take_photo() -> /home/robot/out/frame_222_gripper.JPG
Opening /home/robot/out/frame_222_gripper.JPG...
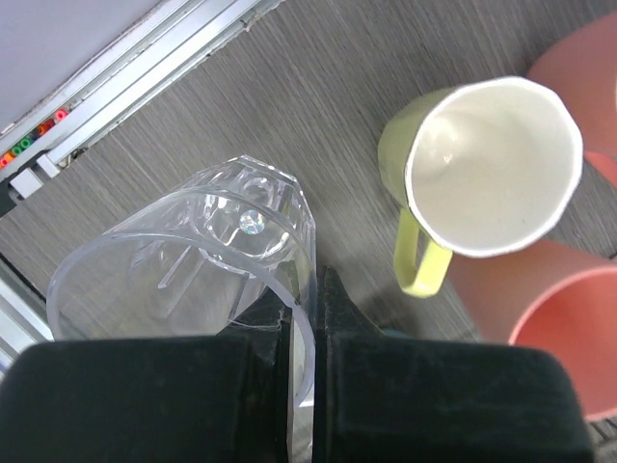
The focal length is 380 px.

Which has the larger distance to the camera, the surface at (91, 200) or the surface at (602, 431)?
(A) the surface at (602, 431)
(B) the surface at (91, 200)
(A) the surface at (602, 431)
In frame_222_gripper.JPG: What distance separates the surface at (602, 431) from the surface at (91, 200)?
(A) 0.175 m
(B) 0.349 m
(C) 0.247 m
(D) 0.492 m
(D) 0.492 m
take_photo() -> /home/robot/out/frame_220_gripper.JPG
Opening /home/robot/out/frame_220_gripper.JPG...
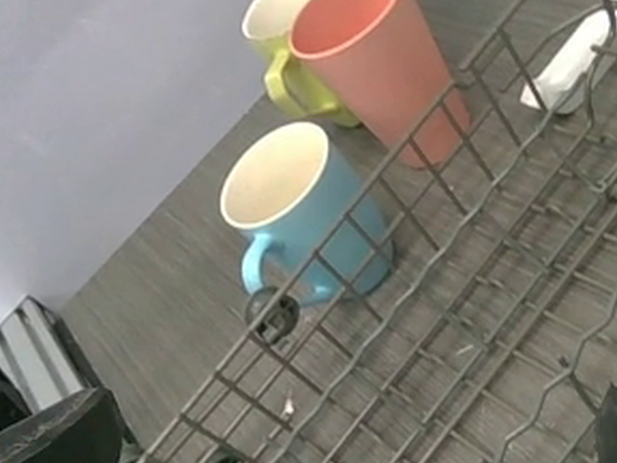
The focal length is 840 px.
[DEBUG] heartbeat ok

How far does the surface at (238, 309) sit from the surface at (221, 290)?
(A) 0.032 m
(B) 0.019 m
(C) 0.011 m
(A) 0.032 m
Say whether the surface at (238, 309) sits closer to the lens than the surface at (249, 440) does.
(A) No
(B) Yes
(A) No
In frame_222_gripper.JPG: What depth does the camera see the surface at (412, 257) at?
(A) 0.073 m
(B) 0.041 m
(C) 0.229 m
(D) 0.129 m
(C) 0.229 m
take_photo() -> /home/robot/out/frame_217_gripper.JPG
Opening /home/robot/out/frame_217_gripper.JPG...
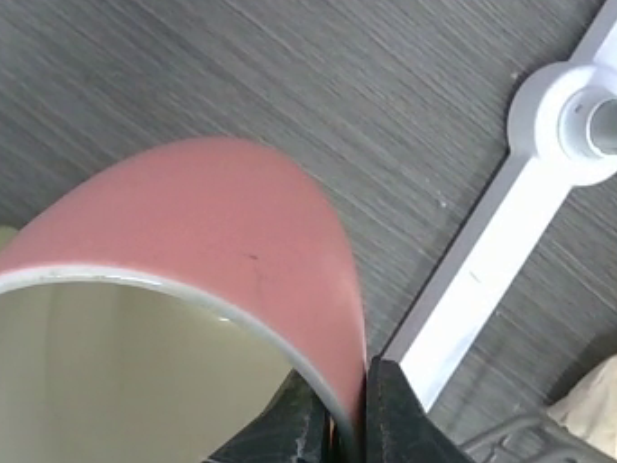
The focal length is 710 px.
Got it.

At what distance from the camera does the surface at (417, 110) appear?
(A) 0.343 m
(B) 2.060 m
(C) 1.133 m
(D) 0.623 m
(A) 0.343 m
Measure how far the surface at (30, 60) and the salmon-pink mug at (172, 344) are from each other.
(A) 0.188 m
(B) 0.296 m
(A) 0.188 m
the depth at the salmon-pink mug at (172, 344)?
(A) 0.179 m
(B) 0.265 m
(A) 0.179 m
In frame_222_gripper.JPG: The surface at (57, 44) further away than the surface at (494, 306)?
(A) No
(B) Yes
(B) Yes
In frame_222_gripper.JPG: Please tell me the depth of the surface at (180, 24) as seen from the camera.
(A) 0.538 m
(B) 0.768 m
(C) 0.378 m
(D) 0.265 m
(D) 0.265 m
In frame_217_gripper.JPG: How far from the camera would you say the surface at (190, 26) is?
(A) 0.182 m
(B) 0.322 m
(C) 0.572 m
(B) 0.322 m
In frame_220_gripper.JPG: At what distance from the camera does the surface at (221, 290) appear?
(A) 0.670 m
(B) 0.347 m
(A) 0.670 m
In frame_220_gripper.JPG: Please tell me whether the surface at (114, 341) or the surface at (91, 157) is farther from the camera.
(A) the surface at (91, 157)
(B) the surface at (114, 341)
(A) the surface at (91, 157)
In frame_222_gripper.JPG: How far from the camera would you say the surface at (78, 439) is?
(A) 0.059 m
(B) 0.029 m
(B) 0.029 m
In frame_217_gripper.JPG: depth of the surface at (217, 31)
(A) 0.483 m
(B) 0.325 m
(B) 0.325 m
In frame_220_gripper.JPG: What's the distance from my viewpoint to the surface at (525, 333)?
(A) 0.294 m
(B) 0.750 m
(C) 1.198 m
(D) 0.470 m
(D) 0.470 m
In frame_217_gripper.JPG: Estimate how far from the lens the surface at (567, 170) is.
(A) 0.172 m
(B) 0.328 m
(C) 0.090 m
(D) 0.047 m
(B) 0.328 m
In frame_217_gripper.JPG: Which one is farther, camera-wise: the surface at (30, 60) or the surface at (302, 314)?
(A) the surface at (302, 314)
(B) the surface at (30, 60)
(B) the surface at (30, 60)
